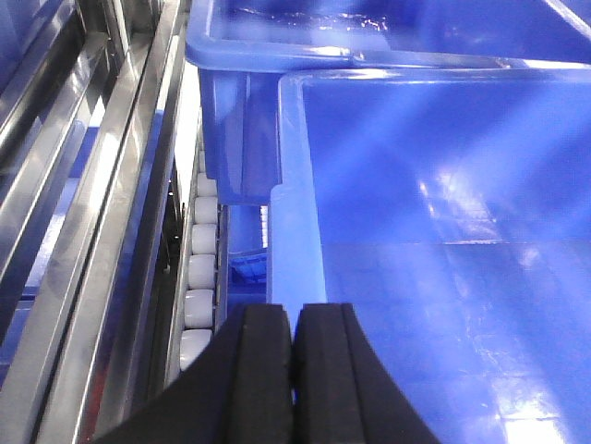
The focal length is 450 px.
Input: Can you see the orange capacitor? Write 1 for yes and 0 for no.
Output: 0
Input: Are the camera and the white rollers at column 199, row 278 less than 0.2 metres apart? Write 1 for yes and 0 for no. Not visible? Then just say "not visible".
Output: 0.
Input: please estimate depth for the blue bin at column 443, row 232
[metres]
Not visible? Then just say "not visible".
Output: 0.421 metres.
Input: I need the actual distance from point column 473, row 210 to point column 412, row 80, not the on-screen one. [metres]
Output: 0.153 metres.
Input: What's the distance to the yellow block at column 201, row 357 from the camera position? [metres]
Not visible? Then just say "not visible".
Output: not visible
